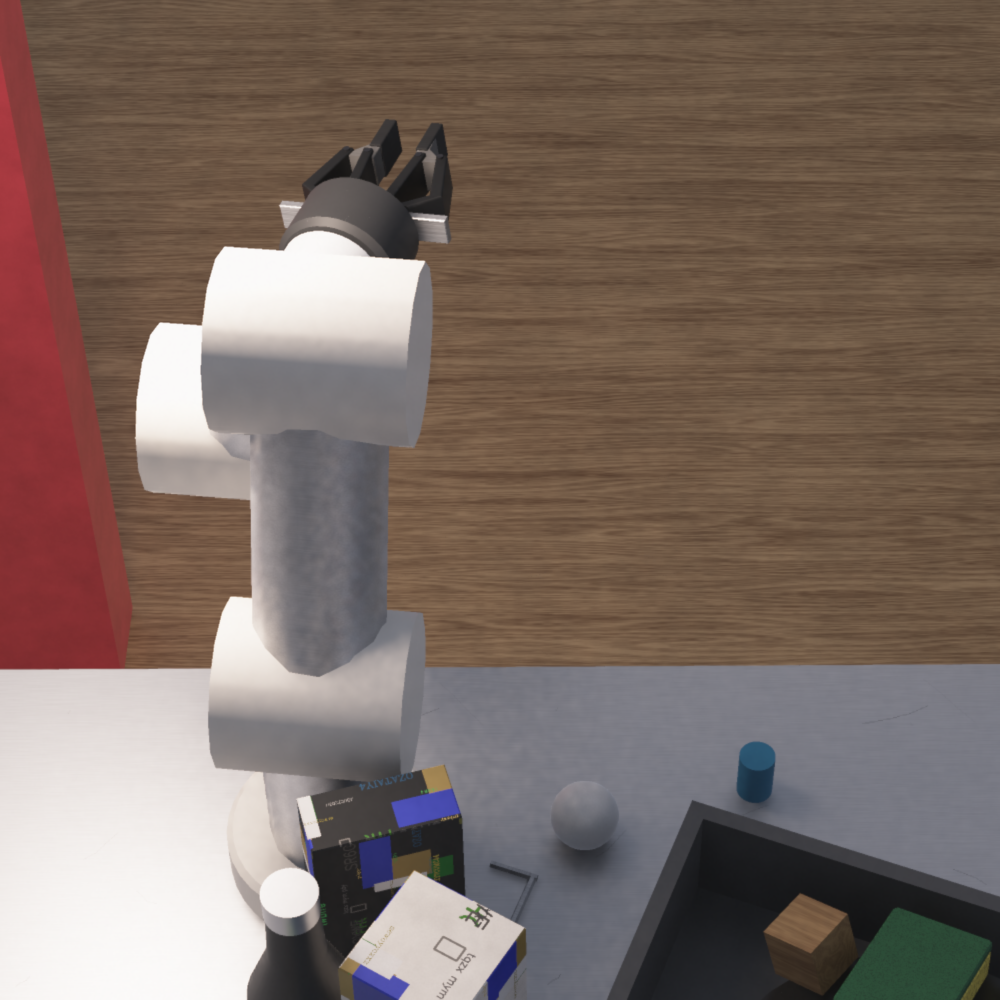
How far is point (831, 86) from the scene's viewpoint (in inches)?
136.17

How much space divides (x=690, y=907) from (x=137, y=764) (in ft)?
1.209

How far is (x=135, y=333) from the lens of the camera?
10.329 feet

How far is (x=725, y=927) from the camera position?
1.548 meters

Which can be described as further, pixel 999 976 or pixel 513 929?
pixel 999 976

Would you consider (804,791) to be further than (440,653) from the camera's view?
No

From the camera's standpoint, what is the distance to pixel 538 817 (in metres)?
1.609

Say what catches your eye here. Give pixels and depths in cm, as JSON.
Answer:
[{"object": "cube", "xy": [811, 944], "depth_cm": 144.9}]

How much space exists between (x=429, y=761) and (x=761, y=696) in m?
0.223

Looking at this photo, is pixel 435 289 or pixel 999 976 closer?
pixel 999 976

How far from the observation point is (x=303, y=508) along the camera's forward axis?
1.376 metres

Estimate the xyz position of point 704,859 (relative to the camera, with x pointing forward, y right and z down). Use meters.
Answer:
(1.544, 0.124, 0.218)

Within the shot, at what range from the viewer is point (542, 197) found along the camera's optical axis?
3311mm

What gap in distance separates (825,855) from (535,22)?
225.1 centimetres

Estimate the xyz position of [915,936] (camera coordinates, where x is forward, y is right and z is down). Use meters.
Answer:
(1.449, 0.237, 0.249)

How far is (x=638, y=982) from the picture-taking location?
145.4 centimetres

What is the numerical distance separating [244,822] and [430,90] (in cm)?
204.4

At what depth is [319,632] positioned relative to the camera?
1.408 metres
